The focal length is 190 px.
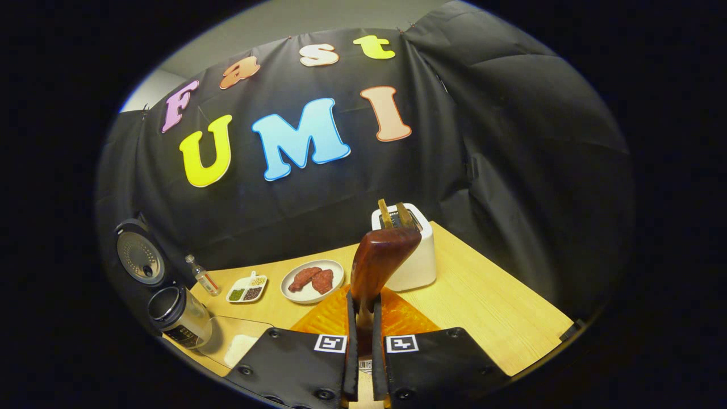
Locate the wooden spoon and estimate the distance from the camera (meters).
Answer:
(379,261), 0.085 meters

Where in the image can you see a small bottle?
(201,276)

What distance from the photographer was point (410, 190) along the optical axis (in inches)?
30.95

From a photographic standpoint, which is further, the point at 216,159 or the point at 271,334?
the point at 216,159

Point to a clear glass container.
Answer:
[235,341]

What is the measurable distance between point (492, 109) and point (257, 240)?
117.4cm

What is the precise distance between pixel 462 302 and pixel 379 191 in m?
0.575

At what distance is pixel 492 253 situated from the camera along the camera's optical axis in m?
0.616

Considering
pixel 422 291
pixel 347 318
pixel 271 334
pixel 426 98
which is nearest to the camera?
pixel 271 334

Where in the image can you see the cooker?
[170, 309]

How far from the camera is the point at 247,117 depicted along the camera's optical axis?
22.74 inches

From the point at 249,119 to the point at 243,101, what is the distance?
0.433 feet

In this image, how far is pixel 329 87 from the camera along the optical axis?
2.051 ft

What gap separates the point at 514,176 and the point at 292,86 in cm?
101.4

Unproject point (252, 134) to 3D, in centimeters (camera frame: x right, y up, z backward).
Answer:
(-47.5, 34.9, -60.4)

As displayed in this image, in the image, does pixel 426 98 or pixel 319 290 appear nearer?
pixel 319 290

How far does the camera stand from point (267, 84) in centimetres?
55.8

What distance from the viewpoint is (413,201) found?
2.625 feet

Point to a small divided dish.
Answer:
[247,289]

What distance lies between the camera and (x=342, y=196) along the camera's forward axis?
73.1 cm

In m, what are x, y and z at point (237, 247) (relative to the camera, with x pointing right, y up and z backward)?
(-0.596, -0.211, -0.682)

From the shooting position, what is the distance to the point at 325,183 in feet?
2.321

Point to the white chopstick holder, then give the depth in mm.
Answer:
[426,261], 334 mm
